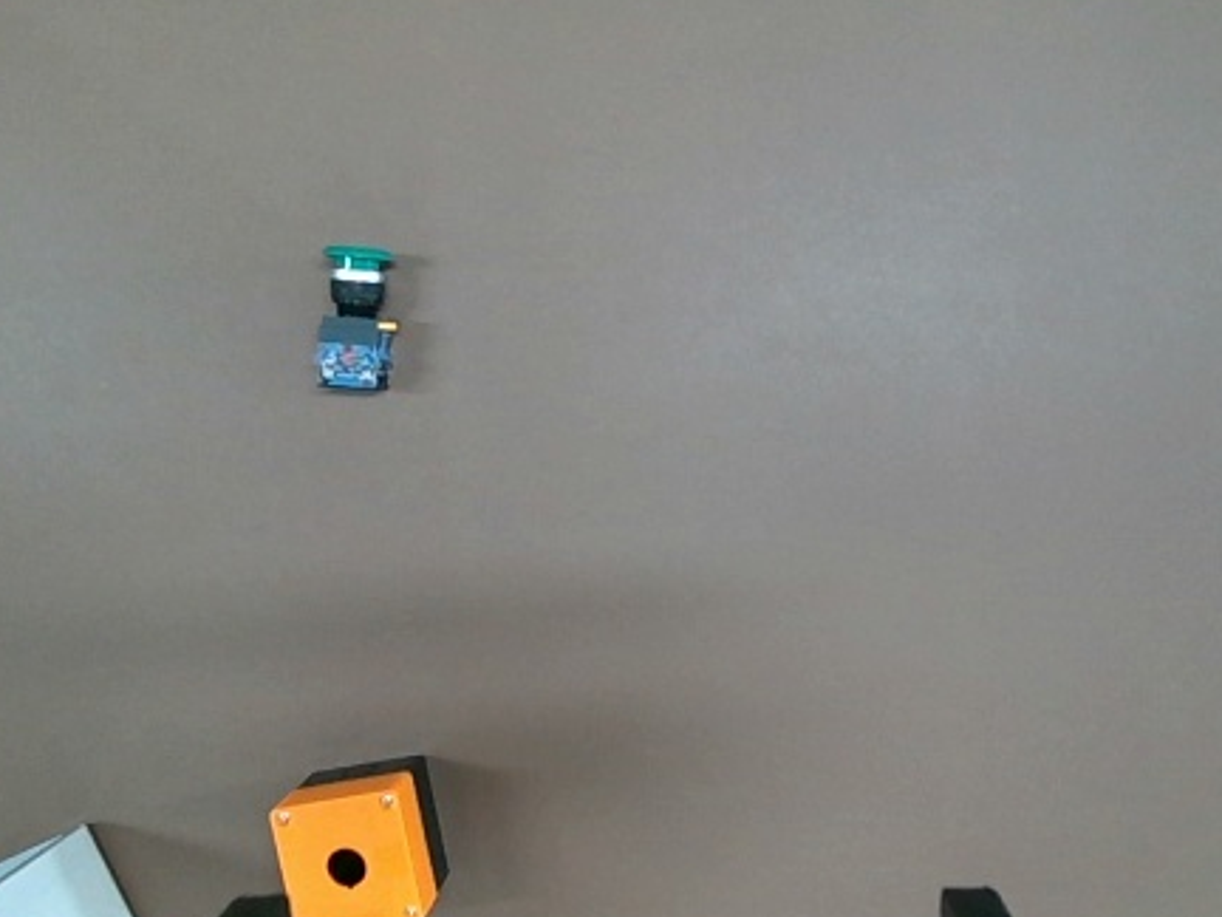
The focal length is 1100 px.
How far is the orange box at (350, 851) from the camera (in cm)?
59.2
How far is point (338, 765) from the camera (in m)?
0.658
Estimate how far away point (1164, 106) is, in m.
0.609
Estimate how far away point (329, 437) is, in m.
0.638
